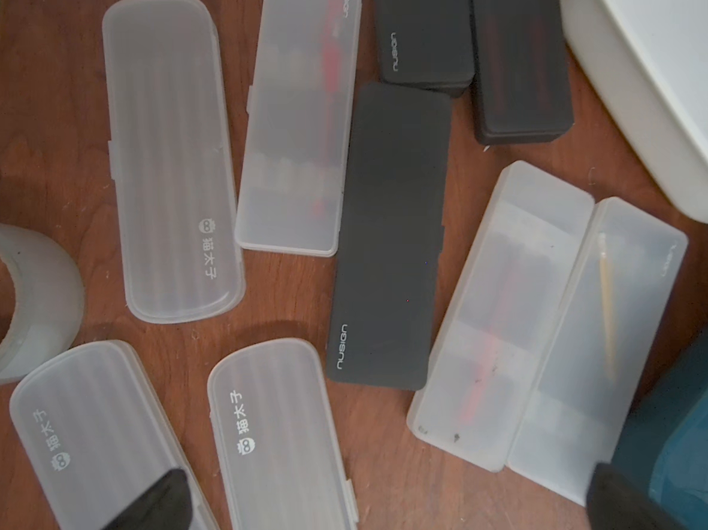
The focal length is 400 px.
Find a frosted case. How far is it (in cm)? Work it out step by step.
Position in the image: (172, 173)
Opposite edges: (111, 164), (230, 151)
Span in the image = sqrt((230 - 111)^2 + (164 - 151)^2) = 120 px
True span ≈ 7.9 cm
Distance from the camera = focal length * true span / span in the image = 400 * 7.9 / 120 = 26.3 cm
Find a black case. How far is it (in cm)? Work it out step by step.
Position in the image: (399, 133)
Opposite edges: (374, 385), (406, 87)
Span in the image = sqrt((406 - 374)^2 + (385 - 87)^2) = 300 px
True span ≈ 19.5 cm
Distance from the camera = focal length * true span / span in the image = 400 * 19.5 / 300 = 26.0 cm
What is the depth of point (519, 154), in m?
0.316
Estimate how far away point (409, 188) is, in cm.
28.4
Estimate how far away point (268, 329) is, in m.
0.288
